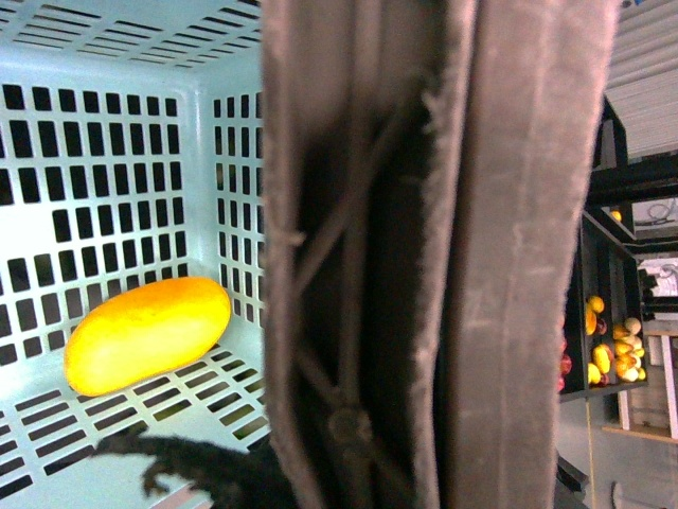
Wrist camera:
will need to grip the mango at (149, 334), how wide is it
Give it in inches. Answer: Approx. 2.5 inches
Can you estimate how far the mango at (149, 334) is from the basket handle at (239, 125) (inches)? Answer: Approx. 6.1 inches
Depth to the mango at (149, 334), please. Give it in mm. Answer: Approx. 285 millimetres
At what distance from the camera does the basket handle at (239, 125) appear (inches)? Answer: Approx. 11.5 inches
